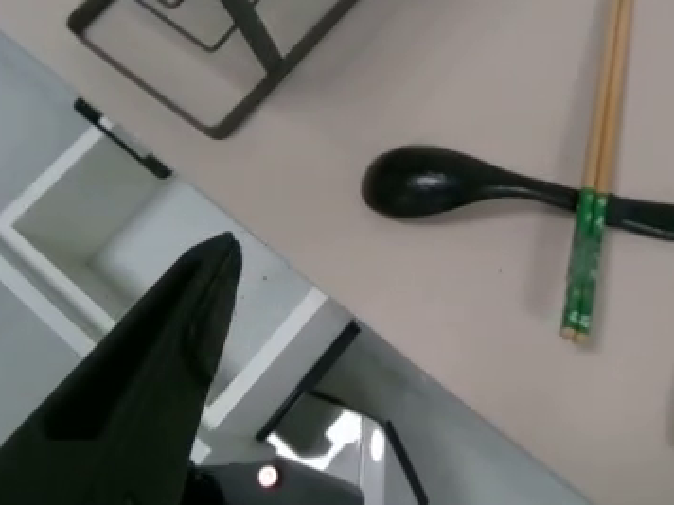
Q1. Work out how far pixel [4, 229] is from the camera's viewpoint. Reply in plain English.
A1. Looks like 700 mm.

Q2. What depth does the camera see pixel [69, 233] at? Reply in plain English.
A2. I'd say 767 mm.

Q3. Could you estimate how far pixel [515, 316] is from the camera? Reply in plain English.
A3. It's 290 mm away.

